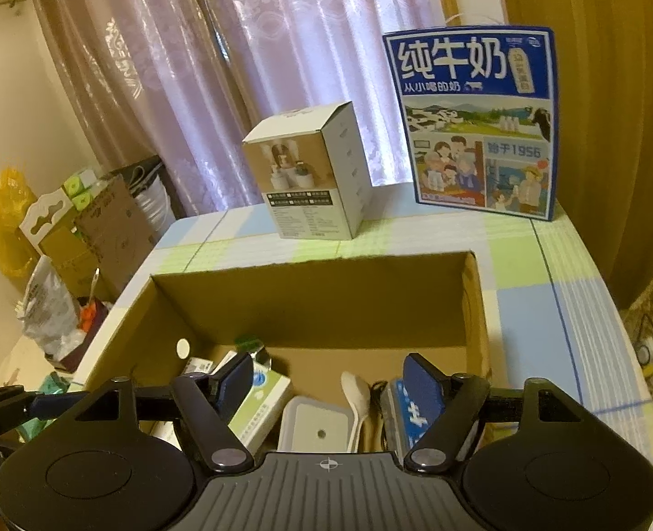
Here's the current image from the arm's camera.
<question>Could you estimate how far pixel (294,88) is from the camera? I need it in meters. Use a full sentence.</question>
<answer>In camera coordinates, pixel (294,88) has a depth of 1.231 meters.</answer>
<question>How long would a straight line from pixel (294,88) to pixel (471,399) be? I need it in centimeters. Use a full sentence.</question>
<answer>Measured in 3D, the distance from pixel (294,88) to pixel (471,399) is 138.3 centimeters.</answer>
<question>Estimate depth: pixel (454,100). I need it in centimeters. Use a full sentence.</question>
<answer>Pixel (454,100) appears at a camera distance of 38.8 centimeters.</answer>
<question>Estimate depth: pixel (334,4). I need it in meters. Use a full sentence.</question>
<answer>In this image, the depth of pixel (334,4) is roughly 1.000 meters.</answer>
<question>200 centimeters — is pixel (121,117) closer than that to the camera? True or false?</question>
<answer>True</answer>
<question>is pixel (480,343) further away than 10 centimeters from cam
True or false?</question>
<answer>True</answer>
